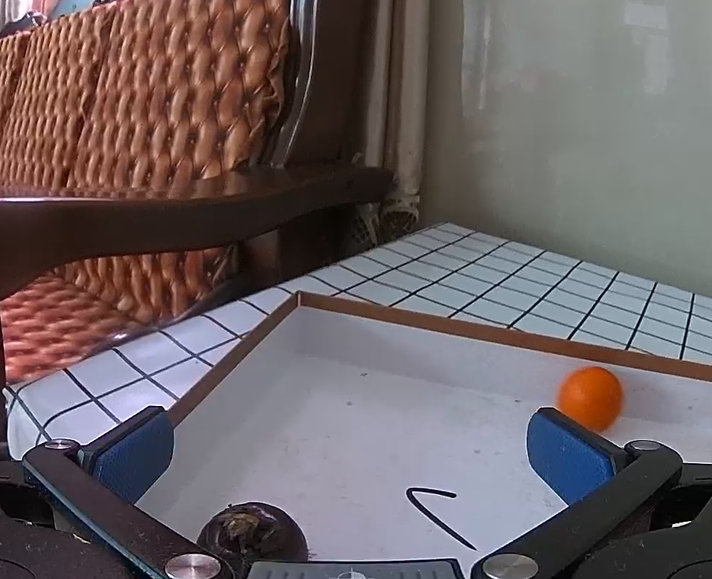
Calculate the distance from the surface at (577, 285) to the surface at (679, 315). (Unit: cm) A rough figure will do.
11

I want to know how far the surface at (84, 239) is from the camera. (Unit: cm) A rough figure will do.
36

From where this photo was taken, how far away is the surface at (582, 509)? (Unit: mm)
73

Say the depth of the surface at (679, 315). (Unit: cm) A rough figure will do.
46

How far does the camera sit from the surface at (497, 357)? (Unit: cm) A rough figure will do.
32

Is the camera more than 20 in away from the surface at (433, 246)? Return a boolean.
true

